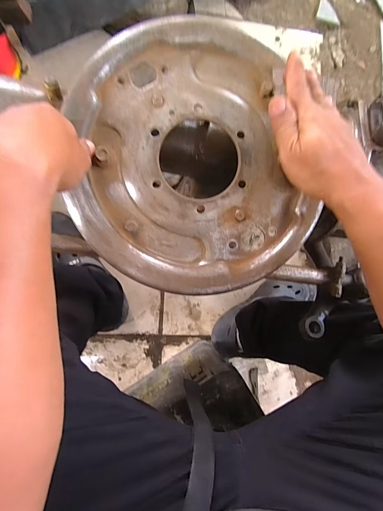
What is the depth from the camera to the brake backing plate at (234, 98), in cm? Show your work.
Edge pixels: (192, 15), (192, 294)
True size across the line of sight ≈ 31.3 cm
Size in the image = 294 - 15 = 279 px
Focal length ≈ 290 px
Distance = focal length · true size / size in the image = 290 · 31.3 / 279 = 32.5 cm
